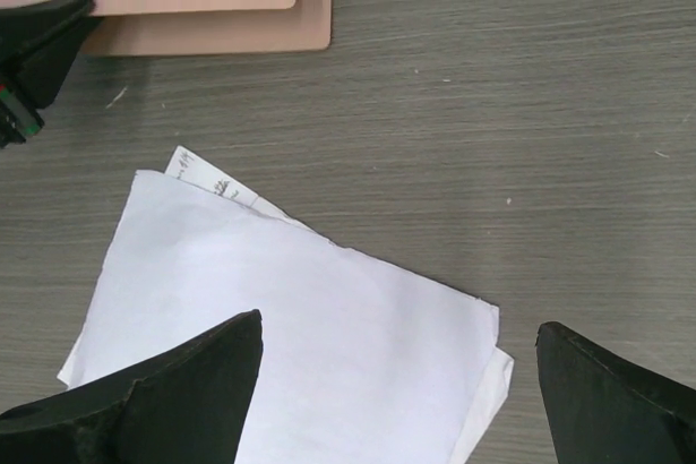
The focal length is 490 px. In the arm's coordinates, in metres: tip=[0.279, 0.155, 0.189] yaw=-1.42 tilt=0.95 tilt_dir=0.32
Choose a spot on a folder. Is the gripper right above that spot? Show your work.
Folder: at (207, 34)
Spot straight below the gripper: (461, 312)
Offset right in the image ~ -0.180 m
Offset up in the image ~ 0.198 m
Image right, in the arm's axes = (cos(yaw), sin(yaw)) = (cos(-1.42), sin(-1.42)) = (0.150, -0.989)
Image up, in the arm's axes = (-sin(yaw), cos(yaw)) = (0.989, 0.150)
Move = offset right * image right + offset up * image up = -0.180 * (0.150, -0.989) + 0.198 * (0.989, 0.150) = (0.169, 0.208) m
New position = tip + move = (0.279, 0.155) + (0.169, 0.208) = (0.448, 0.363) m
Length of the move = sqrt(0.169**2 + 0.208**2) = 0.268 m
Lined up (within 0.02 m)? 0.268 >= 0.02, so no
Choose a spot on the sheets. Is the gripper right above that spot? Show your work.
Sheets: at (298, 352)
Spot straight below the gripper: (461, 312)
Offset right in the image ~ -0.115 m
Offset up in the image ~ -0.029 m
Image right, in the arm's axes = (cos(yaw), sin(yaw)) = (cos(-1.42), sin(-1.42)) = (0.150, -0.989)
Image up, in the arm's axes = (-sin(yaw), cos(yaw)) = (0.989, 0.150)
Move = offset right * image right + offset up * image up = -0.115 * (0.150, -0.989) + (-0.029) * (0.989, 0.150) = (-0.046, 0.109) m
New position = tip + move = (0.279, 0.155) + (-0.046, 0.109) = (0.233, 0.264) m
Length of the move = sqrt((-0.046)**2 + 0.109**2) = 0.118 m
Lined up (within 0.02 m)? 0.118 >= 0.02, so no
